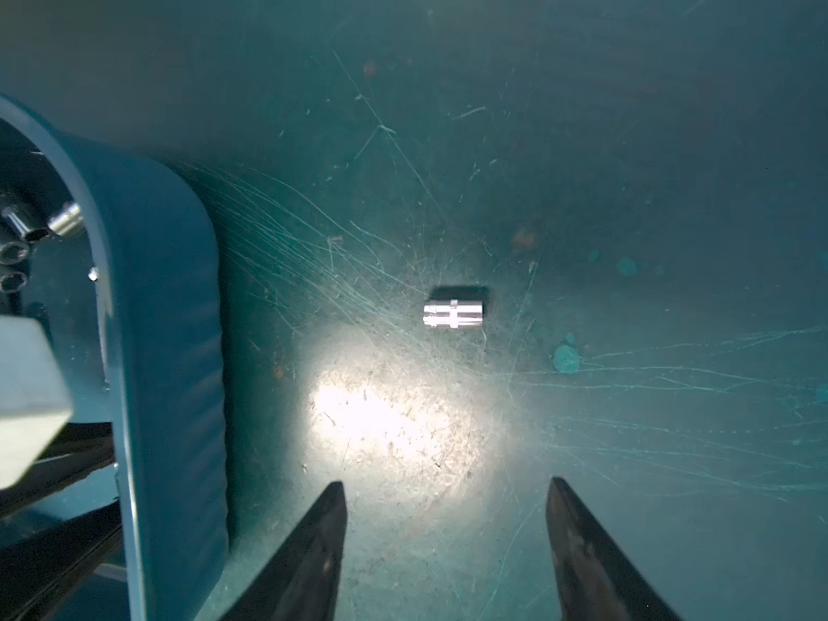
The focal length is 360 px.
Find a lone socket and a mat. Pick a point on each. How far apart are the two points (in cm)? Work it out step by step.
Lone socket: at (453, 315), depth ≈ 15.6 cm
Mat: at (705, 166), depth ≈ 14.5 cm
Offset in the image plane ≈ 11.6 cm
Depth offset = 15.6 − 14.5 = 1.1 cm
Distance = √(offset in the image plane² + depth offset²) = √(11.6² + 1.1²) = 11.7 cm
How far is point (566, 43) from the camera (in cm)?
14.4
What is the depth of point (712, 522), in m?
0.17
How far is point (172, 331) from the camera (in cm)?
13.7
